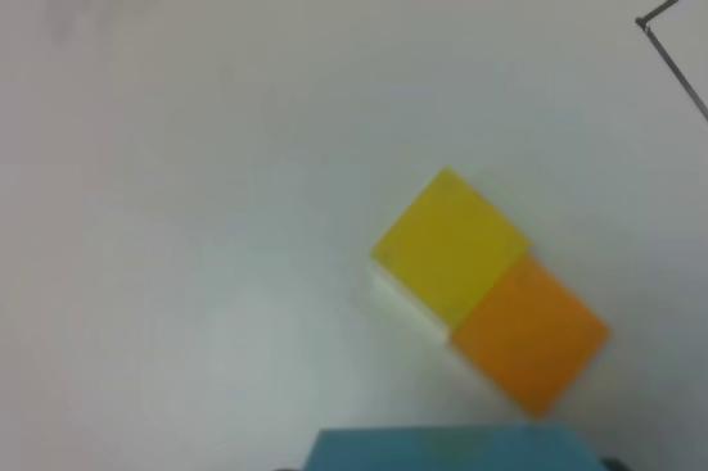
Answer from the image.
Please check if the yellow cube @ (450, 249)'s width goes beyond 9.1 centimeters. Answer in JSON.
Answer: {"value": false}
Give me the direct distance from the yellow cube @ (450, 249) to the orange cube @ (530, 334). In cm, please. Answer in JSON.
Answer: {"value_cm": 4.3}
